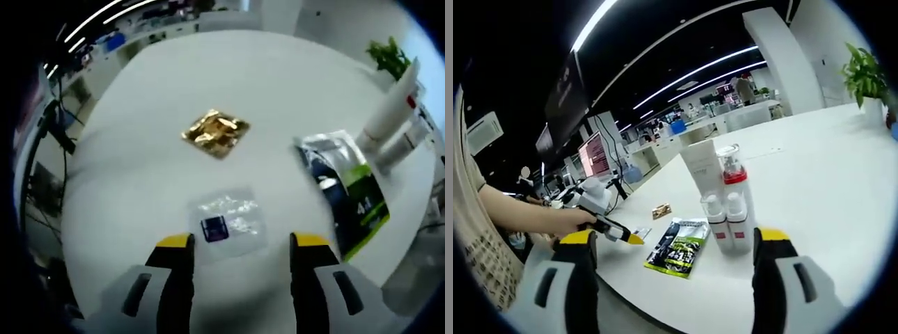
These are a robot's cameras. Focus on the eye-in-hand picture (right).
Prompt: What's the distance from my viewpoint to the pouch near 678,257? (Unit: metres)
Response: 0.246 m

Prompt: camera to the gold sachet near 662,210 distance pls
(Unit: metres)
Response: 0.451 m

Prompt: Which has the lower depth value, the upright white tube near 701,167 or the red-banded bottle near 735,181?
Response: the red-banded bottle

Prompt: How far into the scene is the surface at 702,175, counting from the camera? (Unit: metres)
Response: 0.234 m

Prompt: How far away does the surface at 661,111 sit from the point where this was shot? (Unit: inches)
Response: 205.0 in

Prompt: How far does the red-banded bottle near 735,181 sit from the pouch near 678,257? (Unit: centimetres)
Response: 18.2 cm

